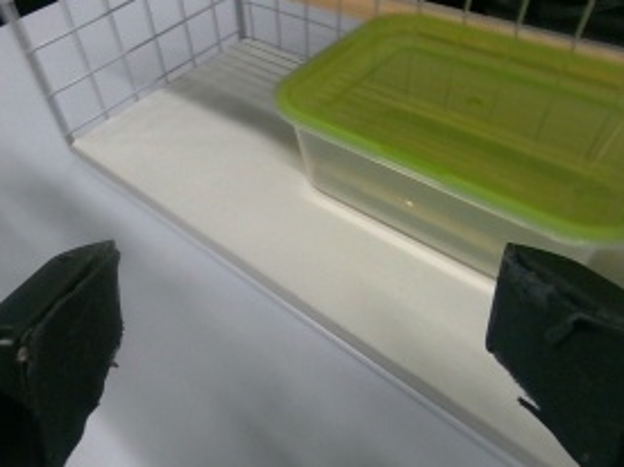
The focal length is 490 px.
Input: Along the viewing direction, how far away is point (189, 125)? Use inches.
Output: Roughly 11.3 in.
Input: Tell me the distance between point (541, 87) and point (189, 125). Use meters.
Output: Roughly 0.185 m in a straight line.
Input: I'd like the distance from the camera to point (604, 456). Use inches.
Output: It's about 2.9 in away.
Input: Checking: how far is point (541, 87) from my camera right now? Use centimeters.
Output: Roughly 25.3 cm.
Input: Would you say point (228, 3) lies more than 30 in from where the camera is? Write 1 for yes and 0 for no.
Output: 0
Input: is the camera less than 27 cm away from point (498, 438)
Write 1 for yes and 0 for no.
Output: 1
